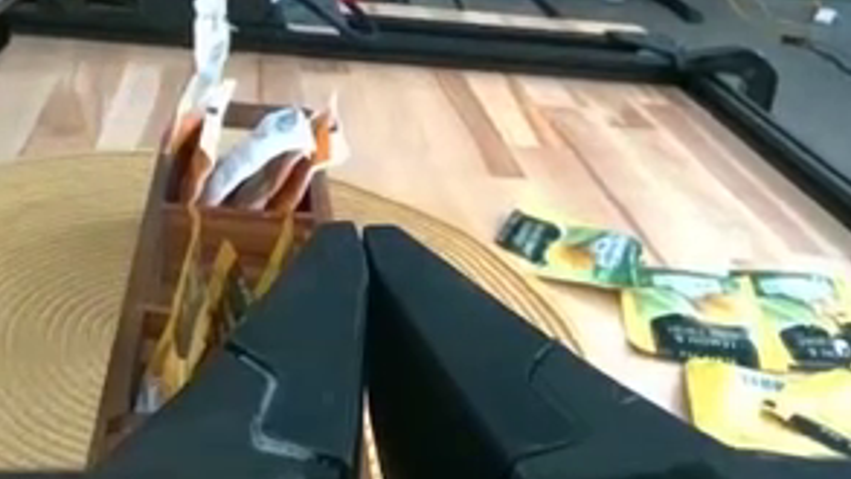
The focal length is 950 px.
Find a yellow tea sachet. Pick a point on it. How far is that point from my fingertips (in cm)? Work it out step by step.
Where the fingertips would meet: at (380, 273), depth ~ 10.9 cm
Yellow tea sachet: at (689, 309), depth ~ 44.5 cm
Ahead = object depth - fingertip depth = 44.5 - 10.9 = 33.6 cm
Right of the fingertips ~ 17.9 cm
Down from the fingertips ~ 7.5 cm
Total distance = sqrt(ahead**2 + right**2 + down**2) = sqrt(33.6**2 + 17.9**2 + 7.5**2) = 38.8 cm
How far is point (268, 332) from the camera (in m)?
0.076
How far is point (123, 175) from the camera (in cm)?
52.9
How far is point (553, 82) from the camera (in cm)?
75.9
